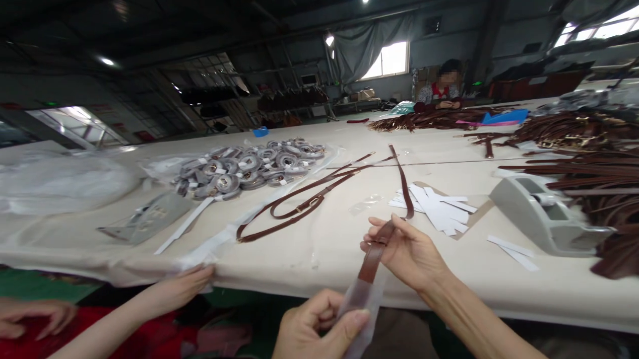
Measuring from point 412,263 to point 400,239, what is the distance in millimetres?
47

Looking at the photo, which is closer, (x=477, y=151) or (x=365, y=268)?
(x=365, y=268)

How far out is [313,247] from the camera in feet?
1.361

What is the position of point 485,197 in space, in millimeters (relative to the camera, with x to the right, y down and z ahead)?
(472, 70, 388)

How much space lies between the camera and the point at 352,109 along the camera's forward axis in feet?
17.933

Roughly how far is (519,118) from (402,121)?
677 millimetres

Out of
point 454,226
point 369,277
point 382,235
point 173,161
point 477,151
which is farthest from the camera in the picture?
point 173,161

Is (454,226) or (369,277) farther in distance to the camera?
(454,226)

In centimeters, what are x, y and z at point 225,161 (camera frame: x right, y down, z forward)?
(-40.2, -10.7, 79.7)

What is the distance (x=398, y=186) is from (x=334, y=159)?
42.2 cm

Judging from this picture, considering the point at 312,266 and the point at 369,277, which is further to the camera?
the point at 312,266

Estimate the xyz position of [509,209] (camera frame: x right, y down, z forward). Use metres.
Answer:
(0.456, 0.096, 0.317)

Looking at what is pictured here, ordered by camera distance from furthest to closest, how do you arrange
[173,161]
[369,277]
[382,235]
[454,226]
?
[173,161] → [454,226] → [382,235] → [369,277]

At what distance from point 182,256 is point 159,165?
0.709 m

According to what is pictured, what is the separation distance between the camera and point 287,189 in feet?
2.294

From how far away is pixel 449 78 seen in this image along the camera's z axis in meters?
1.205

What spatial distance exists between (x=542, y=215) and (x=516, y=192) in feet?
0.235

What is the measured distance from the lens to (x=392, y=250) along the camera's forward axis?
248mm

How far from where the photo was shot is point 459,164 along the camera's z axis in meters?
0.556

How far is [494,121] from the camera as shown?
813 millimetres

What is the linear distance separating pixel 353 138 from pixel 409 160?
562mm

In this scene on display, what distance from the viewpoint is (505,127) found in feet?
2.354

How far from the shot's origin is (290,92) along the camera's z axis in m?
3.725
